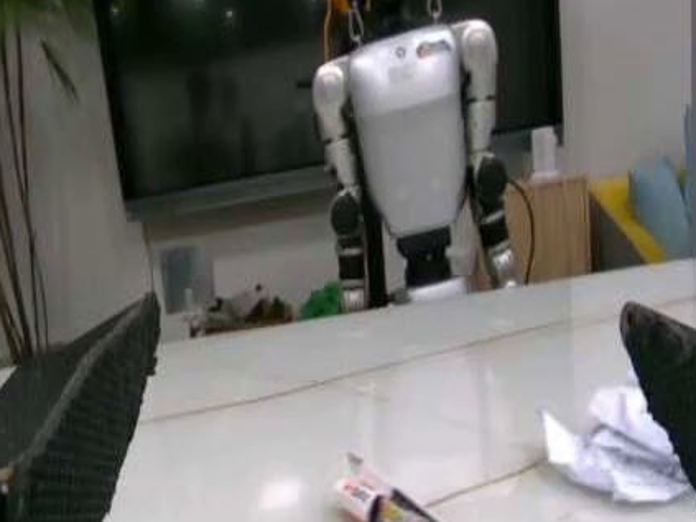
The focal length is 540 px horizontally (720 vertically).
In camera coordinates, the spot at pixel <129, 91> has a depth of 7.3 feet.
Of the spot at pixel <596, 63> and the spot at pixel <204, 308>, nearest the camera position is the spot at pixel <204, 308>.
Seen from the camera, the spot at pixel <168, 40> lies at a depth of 7.3 feet.
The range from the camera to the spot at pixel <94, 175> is 7.9 feet.
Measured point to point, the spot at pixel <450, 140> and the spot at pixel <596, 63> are 5.3 feet apart.
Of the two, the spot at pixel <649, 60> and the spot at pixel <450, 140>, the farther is the spot at pixel <649, 60>.
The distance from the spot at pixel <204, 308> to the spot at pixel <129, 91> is 2.7 feet.
